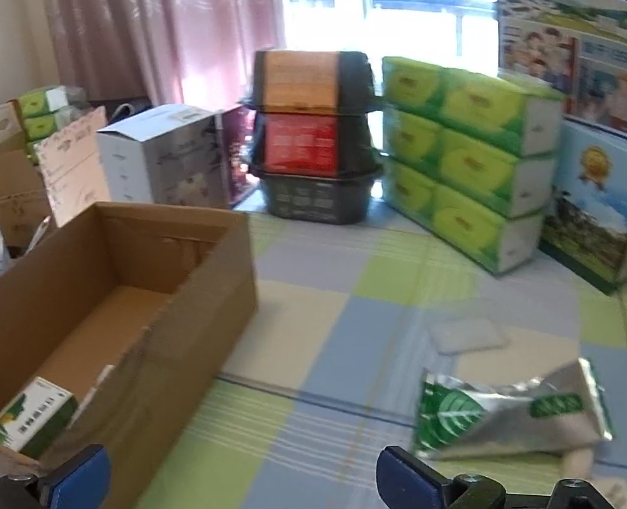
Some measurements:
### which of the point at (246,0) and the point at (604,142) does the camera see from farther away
The point at (246,0)

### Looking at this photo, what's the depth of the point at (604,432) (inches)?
14 in

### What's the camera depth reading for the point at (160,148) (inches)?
24 in

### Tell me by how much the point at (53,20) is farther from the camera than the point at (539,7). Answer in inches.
43 in

